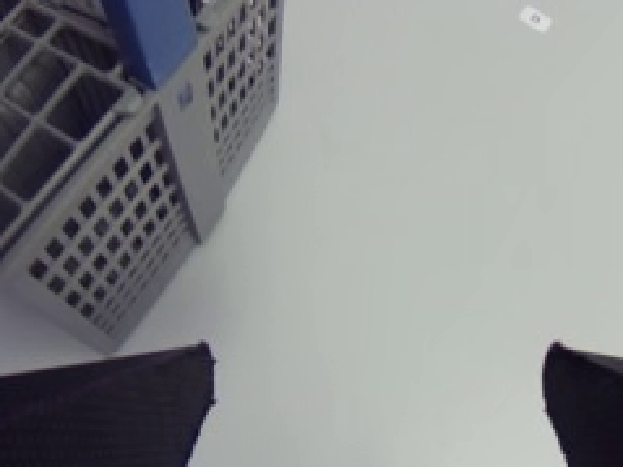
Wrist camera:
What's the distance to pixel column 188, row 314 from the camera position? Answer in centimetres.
24.3 centimetres.
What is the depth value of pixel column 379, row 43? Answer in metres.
0.299 metres.
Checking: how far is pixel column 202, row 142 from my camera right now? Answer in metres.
0.189 metres.
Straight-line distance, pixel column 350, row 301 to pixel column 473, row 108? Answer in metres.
0.119 metres.
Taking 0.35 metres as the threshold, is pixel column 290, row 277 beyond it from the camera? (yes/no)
No.
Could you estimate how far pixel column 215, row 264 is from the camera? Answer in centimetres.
25.1 centimetres.
